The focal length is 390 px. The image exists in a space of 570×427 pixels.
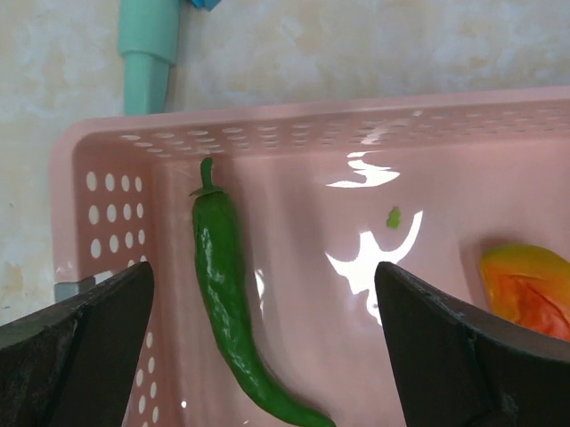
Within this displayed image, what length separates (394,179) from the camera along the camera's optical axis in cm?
23.3

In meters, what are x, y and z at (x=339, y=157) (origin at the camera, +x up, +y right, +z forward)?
(0.033, 0.033, 0.233)

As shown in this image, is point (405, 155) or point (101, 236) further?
point (405, 155)

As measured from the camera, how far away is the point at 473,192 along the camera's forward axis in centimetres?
23.3

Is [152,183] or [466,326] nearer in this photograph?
[466,326]

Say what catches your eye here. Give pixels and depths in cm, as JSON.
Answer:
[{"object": "green pepper", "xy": [231, 294], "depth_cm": 21.0}]

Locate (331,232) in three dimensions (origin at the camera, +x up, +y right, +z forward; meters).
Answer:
(-0.012, 0.028, 0.234)

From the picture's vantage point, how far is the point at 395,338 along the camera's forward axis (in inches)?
4.87

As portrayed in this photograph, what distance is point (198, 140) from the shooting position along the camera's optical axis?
18.4 cm

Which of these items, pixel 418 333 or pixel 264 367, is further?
pixel 264 367

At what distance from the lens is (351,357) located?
23.7 cm

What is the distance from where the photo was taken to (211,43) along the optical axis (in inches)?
9.12

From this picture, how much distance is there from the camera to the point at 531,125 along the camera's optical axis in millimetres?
198

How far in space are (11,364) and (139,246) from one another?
0.146 metres

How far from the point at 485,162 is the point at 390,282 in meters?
0.144

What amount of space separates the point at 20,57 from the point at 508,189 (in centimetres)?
30.9

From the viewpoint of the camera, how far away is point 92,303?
9.6cm

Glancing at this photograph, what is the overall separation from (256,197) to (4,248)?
16.3 centimetres
